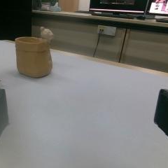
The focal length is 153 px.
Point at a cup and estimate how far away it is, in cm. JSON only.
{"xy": [34, 58], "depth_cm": 32.3}
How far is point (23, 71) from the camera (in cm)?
34.3
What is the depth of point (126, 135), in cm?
20.4
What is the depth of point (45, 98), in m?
0.273
